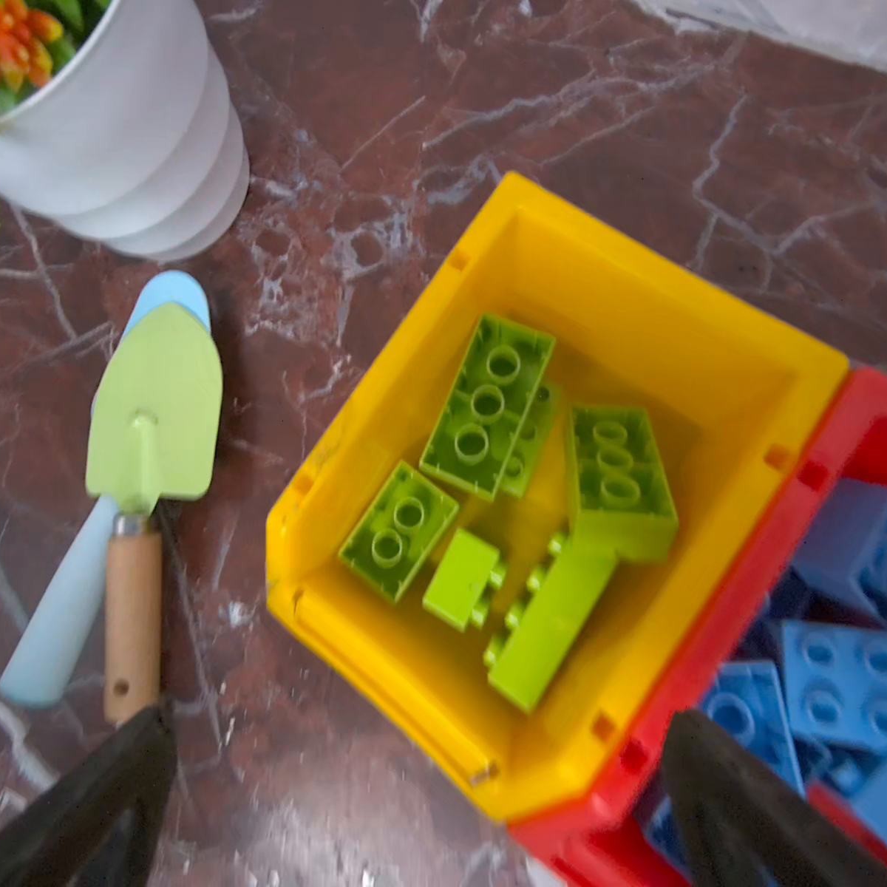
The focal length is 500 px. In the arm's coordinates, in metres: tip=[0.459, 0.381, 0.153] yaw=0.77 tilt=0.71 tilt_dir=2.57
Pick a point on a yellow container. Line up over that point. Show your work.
Yellow container: at (681, 322)
Going straight down, the gripper lands at: (465, 634)
Gap right in the picture ≈ 0.079 m
Gap up in the picture ≈ 0.100 m
Picture right, in the arm's axes = (cos(yaw), sin(yaw)) = (cos(0.77), sin(0.77)) = (0.718, 0.696)
Picture up, in the arm's axes = (-sin(yaw), cos(yaw)) = (-0.696, 0.718)
Move = gap right × picture right + gap up × picture up = 0.079 × (0.718, 0.696) + 0.100 × (-0.696, 0.718) = (-0.013, 0.127) m
Goal = tip + move = (0.459, 0.381) + (-0.013, 0.127) = (0.446, 0.508) m
Length of the move = √((-0.013)² + 0.127²) = 0.128 m
Lined up before the move (within 0.02 m)? 0.128 ≥ 0.02, so no
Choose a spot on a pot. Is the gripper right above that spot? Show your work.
Pot: at (121, 154)
Going straight down, the gripper lands at: (465, 634)
Gap right in the picture ≈ -0.124 m
Gap up in the picture ≈ 0.180 m
Picture right, in the arm's axes = (cos(yaw), sin(yaw)) = (cos(0.77), sin(0.77)) = (0.718, 0.696)
Picture up, in the arm's axes = (-sin(yaw), cos(yaw)) = (-0.696, 0.718)
Move = gap right × picture right + gap up × picture up = -0.124 × (0.718, 0.696) + 0.180 × (-0.696, 0.718) = (-0.214, 0.043) m
Goal = tip + move = (0.459, 0.381) + (-0.214, 0.043) = (0.245, 0.424) m
Length of the move = √((-0.214)² + 0.043²) = 0.218 m
Lined up (within 0.02 m)? 0.218 ≥ 0.02, so no
